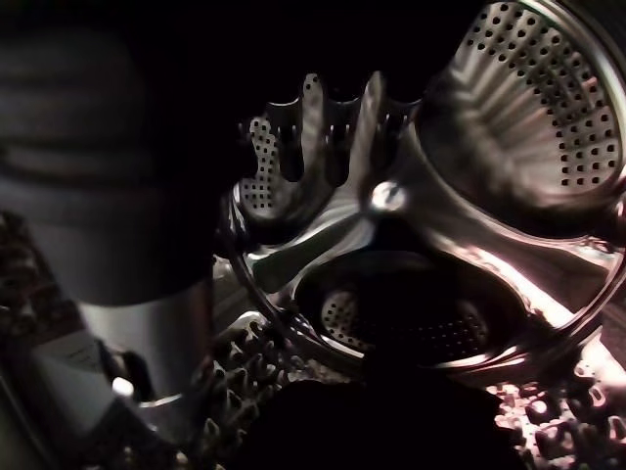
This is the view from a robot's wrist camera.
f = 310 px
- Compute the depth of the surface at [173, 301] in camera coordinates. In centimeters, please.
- 6.8 cm
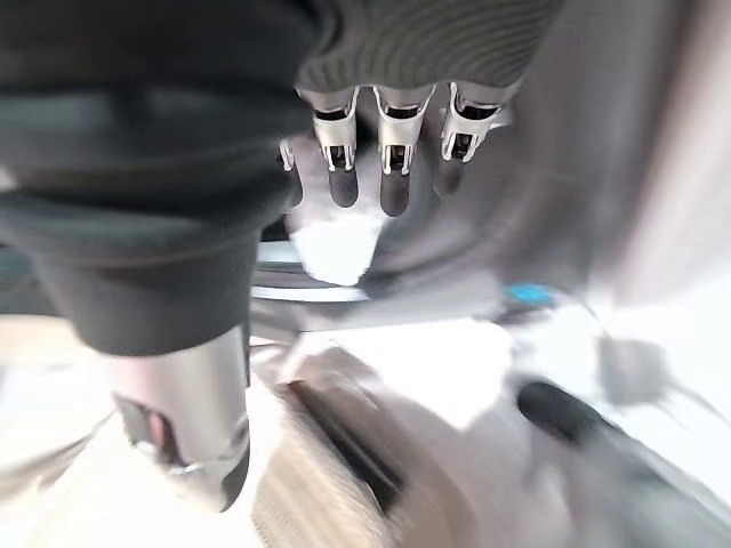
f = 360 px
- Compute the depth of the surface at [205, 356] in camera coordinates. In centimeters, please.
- 7.5 cm
